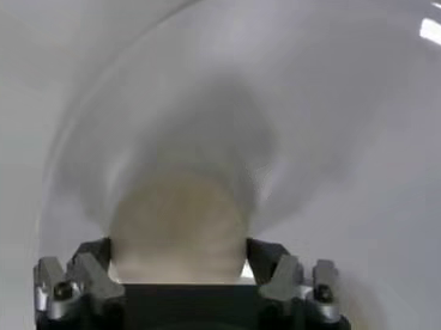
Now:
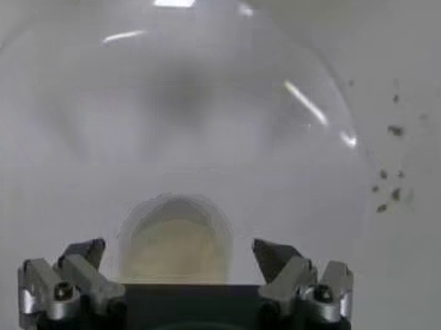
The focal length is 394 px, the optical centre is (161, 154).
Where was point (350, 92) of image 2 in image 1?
out of view
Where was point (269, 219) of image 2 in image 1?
[439, 315]
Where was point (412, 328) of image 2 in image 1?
out of view
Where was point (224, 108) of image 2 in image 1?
[393, 158]
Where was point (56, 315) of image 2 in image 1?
on the gripper
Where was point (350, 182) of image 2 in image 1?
out of view
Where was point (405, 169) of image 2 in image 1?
out of view
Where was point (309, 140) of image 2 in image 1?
out of view
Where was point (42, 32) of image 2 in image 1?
[156, 46]
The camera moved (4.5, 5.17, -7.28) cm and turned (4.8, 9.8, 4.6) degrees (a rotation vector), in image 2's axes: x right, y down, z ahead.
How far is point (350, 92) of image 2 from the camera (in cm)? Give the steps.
In image 1: out of view, so can't triangulate
Estimated depth ≈ 34.4 cm
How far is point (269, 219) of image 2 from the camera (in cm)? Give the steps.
In image 1: (439, 315)
Lens distortion: small
With the camera's turn undone = (439, 315) rotated by (-4.8, -9.8, -4.6) degrees = (367, 317)
Parallax in x = 367 − 269 = 98 px
Pixels from centre = 367 − 161 = 206 px
Depth = (focal length × move right − pixels from centre × move ahead) / parallax = (394 × 4.5 − 206 × (-7.28)) / 98 = (1773 − (-1499.68)) / 98 = 3272.68 / 98 = 33.4 cm
